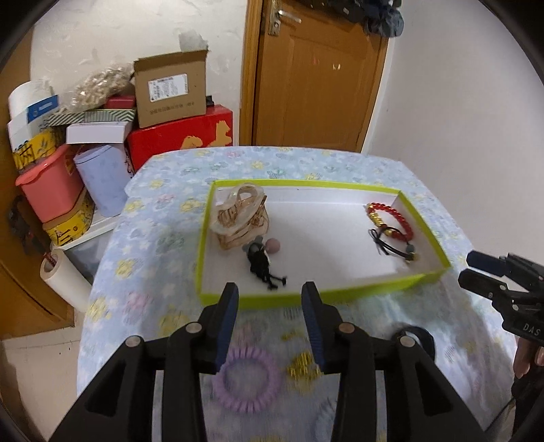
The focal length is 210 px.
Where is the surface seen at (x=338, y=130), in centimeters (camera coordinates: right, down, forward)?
(42.8, -63.3, 112.4)

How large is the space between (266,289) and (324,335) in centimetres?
11.4

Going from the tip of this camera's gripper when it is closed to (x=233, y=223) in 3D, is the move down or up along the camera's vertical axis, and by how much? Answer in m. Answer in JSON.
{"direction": "up", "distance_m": 0.043}

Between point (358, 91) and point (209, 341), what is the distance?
1.380 metres

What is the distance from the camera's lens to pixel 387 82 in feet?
3.165

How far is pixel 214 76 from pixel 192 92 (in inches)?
8.01

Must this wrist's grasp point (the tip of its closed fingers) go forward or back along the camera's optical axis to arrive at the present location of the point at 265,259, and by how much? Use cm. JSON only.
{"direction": "forward", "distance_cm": 6.3}

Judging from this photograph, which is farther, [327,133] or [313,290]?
[327,133]

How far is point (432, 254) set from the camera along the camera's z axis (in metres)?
0.210

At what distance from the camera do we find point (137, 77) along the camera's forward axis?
0.411 metres

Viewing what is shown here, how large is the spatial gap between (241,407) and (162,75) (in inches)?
30.72

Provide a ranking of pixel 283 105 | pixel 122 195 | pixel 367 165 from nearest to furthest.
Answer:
pixel 367 165 < pixel 122 195 < pixel 283 105

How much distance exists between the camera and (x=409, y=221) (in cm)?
25.8

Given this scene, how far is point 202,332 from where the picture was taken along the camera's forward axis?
0.238 feet

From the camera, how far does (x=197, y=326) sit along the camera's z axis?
0.247ft

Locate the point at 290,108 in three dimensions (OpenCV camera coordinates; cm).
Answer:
(10.6, -60.8, 88.6)

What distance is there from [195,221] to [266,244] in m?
0.093

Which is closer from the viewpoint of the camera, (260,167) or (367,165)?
(260,167)

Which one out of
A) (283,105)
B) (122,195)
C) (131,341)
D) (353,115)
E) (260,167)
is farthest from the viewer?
(353,115)

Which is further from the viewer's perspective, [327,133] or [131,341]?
[327,133]

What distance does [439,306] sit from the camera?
0.578ft

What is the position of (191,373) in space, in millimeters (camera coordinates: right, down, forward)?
(-25, 45, 53)

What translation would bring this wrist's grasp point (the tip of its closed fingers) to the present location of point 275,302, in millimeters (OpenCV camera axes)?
(6, 20, 29)

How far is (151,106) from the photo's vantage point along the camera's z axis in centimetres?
51.0

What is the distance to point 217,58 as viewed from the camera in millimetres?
602

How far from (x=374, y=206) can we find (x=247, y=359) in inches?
10.28

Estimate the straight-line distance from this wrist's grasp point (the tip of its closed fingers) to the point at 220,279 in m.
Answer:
0.072
